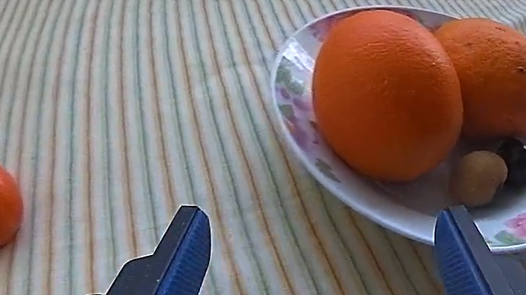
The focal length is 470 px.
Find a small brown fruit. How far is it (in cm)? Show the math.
Location: (479, 174)
Edge pixels: (478, 150), (478, 206)
Span in the image = 206 − 150 = 56 px
True span ≈ 2.5 cm
Depth = focal length × true span ÷ span in the image = 470 × 2.5 ÷ 56 = 21.0 cm
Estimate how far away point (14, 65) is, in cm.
24.0
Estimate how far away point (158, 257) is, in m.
0.09
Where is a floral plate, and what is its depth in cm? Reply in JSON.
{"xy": [522, 219], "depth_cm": 18.9}
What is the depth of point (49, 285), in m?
0.15
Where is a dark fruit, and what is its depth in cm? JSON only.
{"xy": [522, 164], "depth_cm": 21.4}
